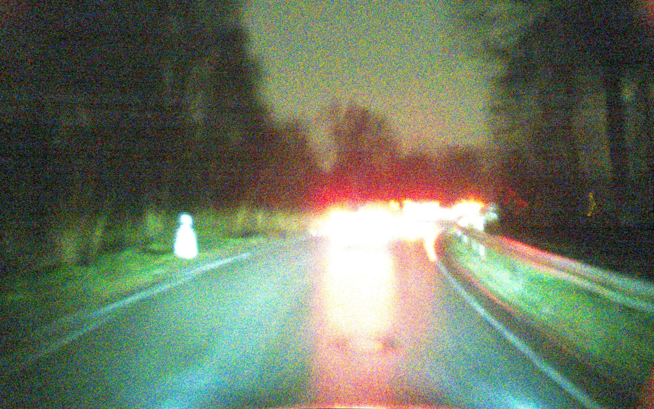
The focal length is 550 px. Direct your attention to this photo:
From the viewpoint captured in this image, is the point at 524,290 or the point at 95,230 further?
the point at 95,230

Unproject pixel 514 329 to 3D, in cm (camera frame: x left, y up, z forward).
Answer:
(-224, -150, 676)

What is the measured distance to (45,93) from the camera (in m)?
17.1

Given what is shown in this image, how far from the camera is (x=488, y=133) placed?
34409mm

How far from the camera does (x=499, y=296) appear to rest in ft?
29.8

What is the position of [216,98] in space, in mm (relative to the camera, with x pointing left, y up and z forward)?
(4410, 3714, 20876)

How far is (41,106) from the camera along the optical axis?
1703cm

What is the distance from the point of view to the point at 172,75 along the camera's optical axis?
2241cm

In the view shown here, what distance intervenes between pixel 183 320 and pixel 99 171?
33.0 feet

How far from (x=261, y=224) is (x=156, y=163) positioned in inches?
455

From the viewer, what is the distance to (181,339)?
595 centimetres

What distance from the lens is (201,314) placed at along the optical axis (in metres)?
7.21

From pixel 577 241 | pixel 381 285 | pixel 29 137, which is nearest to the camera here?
pixel 381 285

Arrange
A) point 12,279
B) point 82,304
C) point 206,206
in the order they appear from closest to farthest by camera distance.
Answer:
point 82,304 → point 12,279 → point 206,206

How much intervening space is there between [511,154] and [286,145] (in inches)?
539

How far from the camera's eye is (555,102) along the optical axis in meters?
24.1

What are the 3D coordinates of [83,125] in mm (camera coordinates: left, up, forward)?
(6425, 1865, 14221)

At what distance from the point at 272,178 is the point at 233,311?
89.4 ft

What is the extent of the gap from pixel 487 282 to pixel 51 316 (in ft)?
24.0

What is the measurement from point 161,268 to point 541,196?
1703cm

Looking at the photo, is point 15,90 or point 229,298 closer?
point 229,298

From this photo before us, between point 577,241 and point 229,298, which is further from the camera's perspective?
point 577,241

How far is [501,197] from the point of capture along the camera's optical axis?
90.2 ft
